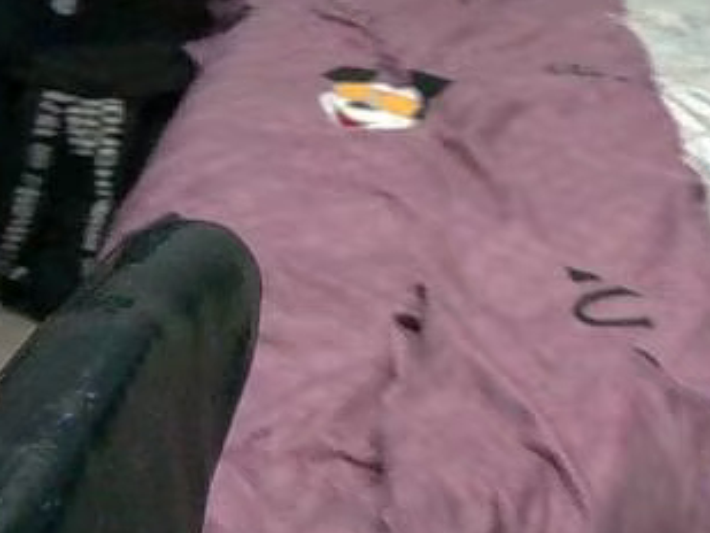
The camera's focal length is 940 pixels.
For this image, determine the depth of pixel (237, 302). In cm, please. 10.1 centimeters
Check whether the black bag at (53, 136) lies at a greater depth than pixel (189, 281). Yes
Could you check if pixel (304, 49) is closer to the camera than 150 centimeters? Yes
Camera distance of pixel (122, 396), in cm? 7.0 centimeters
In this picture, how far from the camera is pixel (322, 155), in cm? 70.2 centimeters
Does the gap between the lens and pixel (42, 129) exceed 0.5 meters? Yes
